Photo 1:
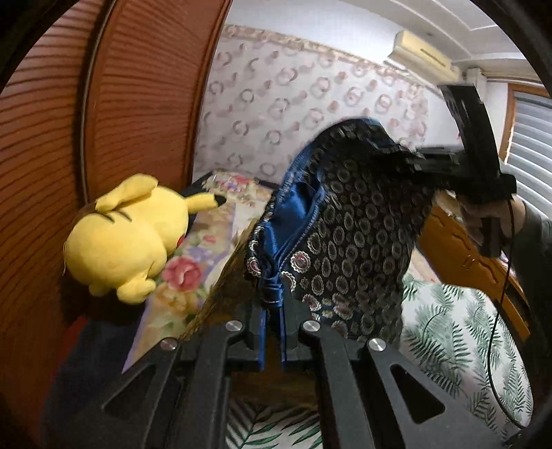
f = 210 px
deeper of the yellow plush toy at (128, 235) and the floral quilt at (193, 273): The floral quilt
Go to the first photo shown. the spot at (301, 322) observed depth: 83 millimetres
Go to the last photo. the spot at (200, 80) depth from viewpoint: 802 millimetres
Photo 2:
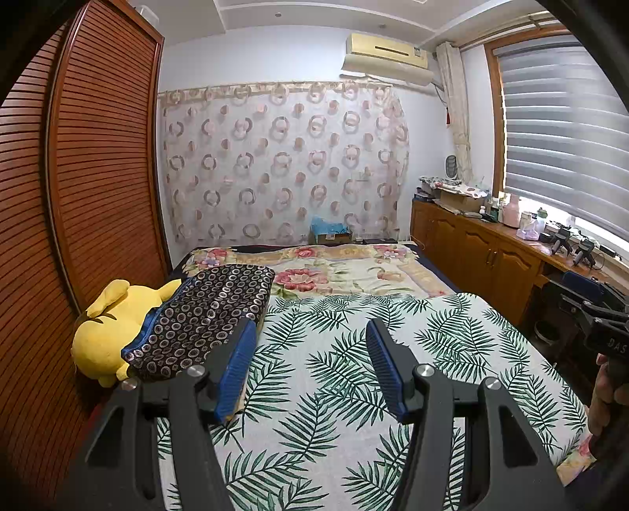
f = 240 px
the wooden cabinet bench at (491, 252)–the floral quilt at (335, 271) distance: 1072 millimetres
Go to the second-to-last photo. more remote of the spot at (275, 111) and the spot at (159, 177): The spot at (275, 111)
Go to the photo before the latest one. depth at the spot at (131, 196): 430 millimetres
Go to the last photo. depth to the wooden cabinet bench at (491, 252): 1276 millimetres
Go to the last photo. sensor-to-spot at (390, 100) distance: 1806 millimetres
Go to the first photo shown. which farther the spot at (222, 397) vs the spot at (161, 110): The spot at (161, 110)
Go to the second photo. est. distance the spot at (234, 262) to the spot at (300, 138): 1252 millimetres
